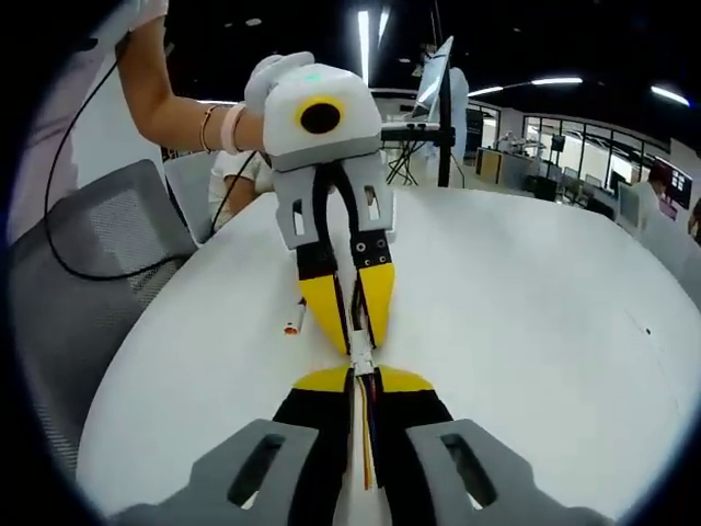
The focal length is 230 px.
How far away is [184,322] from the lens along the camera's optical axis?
16.3 centimetres

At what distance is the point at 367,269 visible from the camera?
0.447ft

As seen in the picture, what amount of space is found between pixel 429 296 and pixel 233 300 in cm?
17.8

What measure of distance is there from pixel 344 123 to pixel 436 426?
5.91 inches

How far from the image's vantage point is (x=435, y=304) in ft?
0.605

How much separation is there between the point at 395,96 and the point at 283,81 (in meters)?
6.015

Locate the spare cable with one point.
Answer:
(294,319)

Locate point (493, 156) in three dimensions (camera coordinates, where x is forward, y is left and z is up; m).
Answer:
(3.500, -2.579, 2.116)

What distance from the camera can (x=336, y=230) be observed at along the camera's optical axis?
0.312 metres

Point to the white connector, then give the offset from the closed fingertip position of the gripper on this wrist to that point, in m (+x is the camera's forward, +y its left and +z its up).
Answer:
(360, 356), offset (0.003, 0.010, 0.002)

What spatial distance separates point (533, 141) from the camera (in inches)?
128.28

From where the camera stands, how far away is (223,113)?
0.575 ft

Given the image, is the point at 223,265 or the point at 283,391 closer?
the point at 283,391

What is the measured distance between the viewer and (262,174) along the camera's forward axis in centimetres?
67.7

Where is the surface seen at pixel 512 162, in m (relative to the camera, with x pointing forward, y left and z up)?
(3.358, -2.924, 1.983)

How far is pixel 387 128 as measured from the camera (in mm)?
442

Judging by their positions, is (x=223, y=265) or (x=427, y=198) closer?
(x=223, y=265)

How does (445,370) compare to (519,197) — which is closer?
(445,370)

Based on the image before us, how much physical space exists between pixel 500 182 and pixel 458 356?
4659mm
